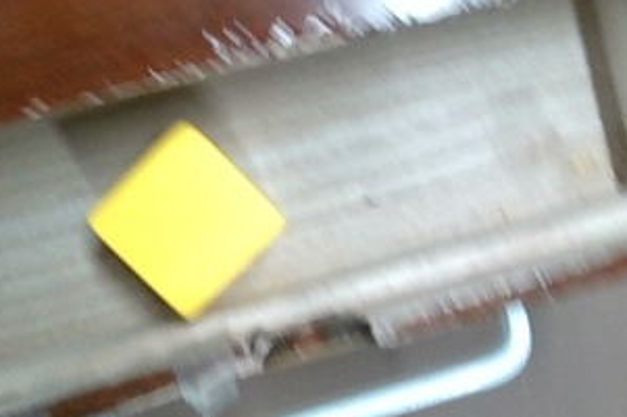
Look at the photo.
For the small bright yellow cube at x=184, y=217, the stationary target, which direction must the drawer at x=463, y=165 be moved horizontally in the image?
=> left
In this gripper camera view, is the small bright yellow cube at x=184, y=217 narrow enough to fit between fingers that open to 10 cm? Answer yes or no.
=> yes
